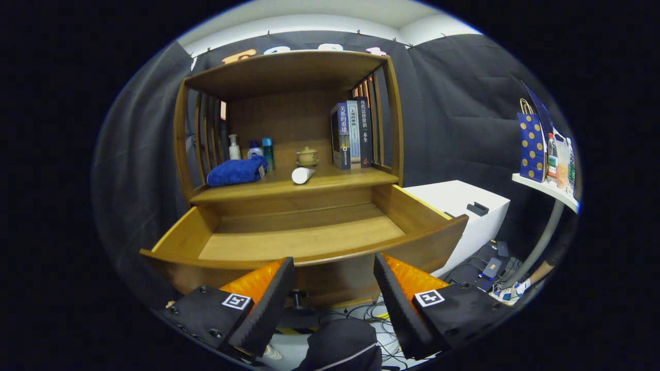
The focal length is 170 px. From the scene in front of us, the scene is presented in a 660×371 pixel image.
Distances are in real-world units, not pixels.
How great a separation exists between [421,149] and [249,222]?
1.141 m

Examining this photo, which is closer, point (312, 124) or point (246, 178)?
point (246, 178)

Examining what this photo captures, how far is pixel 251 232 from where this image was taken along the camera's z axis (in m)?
0.416

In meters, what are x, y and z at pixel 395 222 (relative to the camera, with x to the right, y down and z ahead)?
(0.161, 0.091, 0.418)

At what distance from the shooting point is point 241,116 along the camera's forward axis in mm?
596

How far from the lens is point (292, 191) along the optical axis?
0.377 metres

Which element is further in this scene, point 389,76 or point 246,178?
point 246,178

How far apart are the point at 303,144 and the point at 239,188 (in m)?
0.388

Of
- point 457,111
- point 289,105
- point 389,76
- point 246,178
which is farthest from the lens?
point 457,111

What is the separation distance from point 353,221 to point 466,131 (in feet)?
4.282

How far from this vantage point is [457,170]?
1.116m

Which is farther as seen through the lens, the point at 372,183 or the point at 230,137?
the point at 230,137

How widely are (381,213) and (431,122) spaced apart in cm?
100.1

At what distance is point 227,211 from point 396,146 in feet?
1.795

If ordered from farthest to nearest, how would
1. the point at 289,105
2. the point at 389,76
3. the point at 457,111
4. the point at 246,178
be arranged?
1. the point at 457,111
2. the point at 289,105
3. the point at 246,178
4. the point at 389,76

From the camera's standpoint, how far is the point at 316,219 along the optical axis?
1.565 feet

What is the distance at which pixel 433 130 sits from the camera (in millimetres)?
1005

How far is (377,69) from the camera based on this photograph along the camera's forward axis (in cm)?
37.4

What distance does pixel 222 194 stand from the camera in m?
0.367

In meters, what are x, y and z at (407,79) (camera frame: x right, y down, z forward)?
(0.538, -0.950, 0.880)

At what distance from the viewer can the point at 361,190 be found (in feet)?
1.750

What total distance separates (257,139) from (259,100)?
213 mm

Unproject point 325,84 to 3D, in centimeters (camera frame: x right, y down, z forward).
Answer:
(-3.6, -49.0, 53.7)
